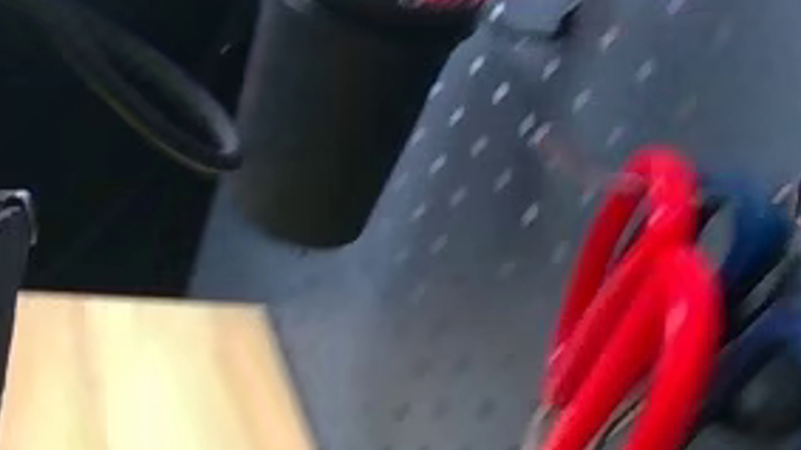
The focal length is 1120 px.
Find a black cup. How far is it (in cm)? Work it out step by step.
Position in the image: (343, 69)
Edge pixels: (250, 65), (430, 88)
Span in the image = √((430 - 250)² + (88 - 65)²) = 181 px
Real span ≈ 6.1 cm
Depth = focal length · real span / span in the image = 1120 · 6.1 / 181 = 37.7 cm
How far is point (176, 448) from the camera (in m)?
0.52
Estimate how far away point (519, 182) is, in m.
0.40
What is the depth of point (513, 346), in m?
0.39
